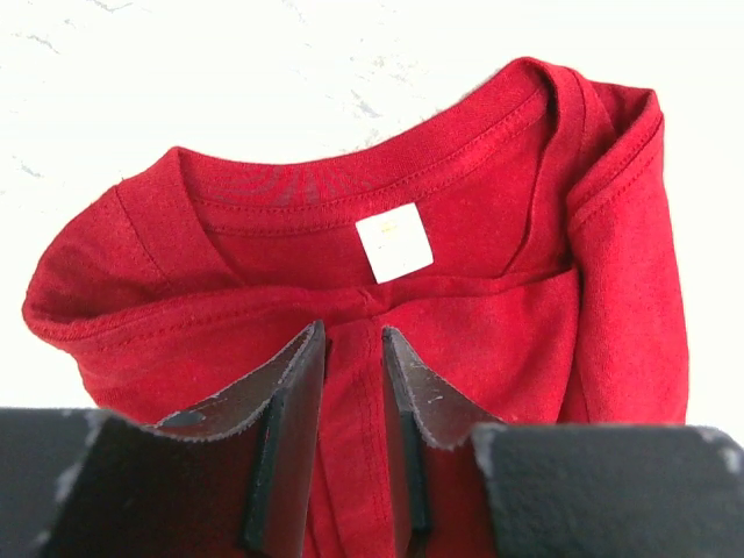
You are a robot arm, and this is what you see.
end effector tip to the white label distance: 5.3 cm
axial distance tip to the red cloth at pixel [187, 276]: 2.0 cm
